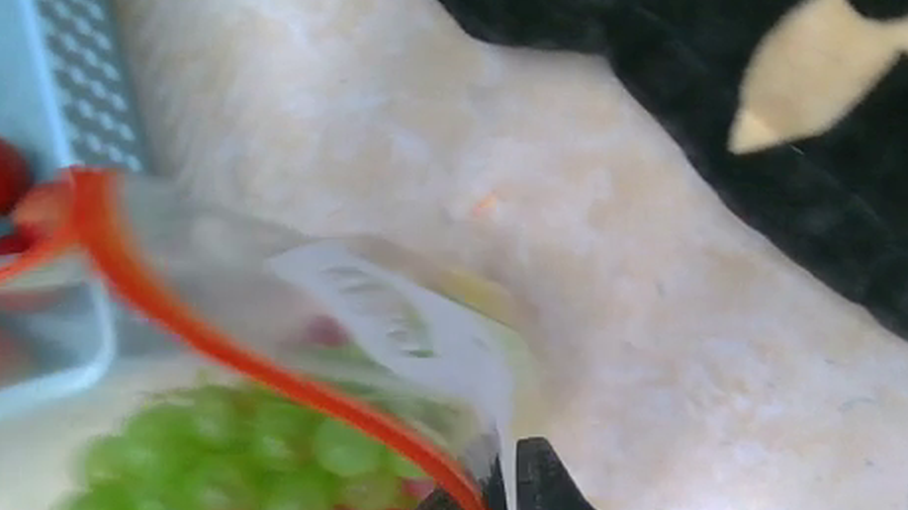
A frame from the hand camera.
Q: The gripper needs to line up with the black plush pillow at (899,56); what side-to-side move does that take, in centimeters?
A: 11.7 cm to the right
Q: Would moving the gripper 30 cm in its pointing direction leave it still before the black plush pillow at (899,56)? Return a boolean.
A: False
